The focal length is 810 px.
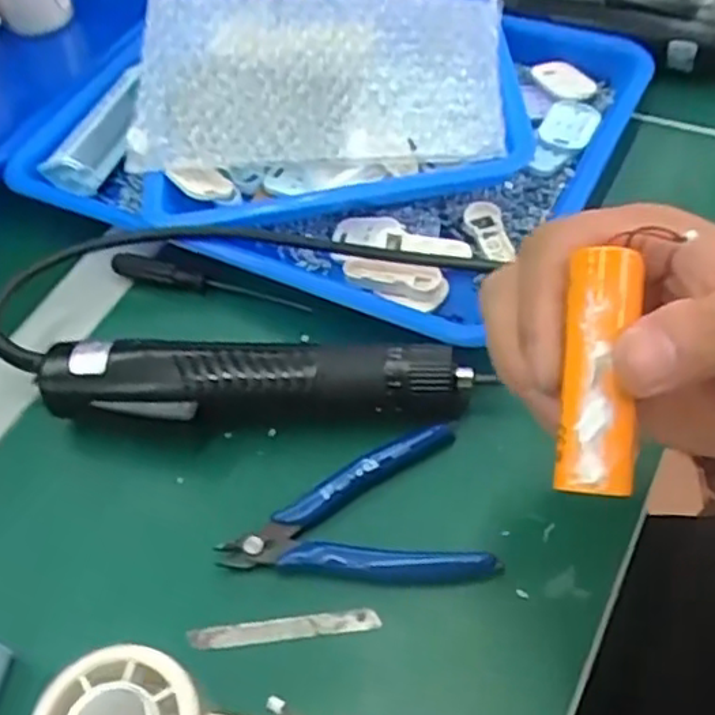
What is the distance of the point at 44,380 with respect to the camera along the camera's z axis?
1.280ft

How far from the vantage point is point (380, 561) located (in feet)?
1.125

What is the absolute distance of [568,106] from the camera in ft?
1.570

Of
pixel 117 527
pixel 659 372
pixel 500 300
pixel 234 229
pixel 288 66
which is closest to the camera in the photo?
pixel 659 372

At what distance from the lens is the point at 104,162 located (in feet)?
1.606

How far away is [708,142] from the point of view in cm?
48.4

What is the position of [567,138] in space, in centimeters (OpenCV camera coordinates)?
(12.3, -12.9, 47.6)

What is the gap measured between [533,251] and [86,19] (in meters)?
0.542

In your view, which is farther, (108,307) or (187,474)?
(108,307)

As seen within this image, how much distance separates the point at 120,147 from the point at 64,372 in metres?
0.169

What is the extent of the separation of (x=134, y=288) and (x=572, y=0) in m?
0.333

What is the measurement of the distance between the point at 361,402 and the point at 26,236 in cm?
24.6

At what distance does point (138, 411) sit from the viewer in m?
0.379

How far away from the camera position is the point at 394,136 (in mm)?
454

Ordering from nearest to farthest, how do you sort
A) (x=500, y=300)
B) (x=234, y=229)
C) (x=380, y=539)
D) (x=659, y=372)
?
(x=659, y=372)
(x=500, y=300)
(x=380, y=539)
(x=234, y=229)

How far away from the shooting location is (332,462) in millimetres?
378

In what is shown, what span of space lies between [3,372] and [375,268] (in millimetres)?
198

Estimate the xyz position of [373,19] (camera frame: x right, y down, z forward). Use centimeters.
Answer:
(1.0, -20.3, 48.7)

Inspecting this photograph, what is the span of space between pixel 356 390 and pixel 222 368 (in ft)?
0.207

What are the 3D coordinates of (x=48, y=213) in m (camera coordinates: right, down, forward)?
(-0.183, -0.085, 0.479)

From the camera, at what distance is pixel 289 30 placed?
1.610ft

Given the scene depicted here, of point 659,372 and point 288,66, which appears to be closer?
point 659,372

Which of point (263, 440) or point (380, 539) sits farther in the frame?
point (263, 440)
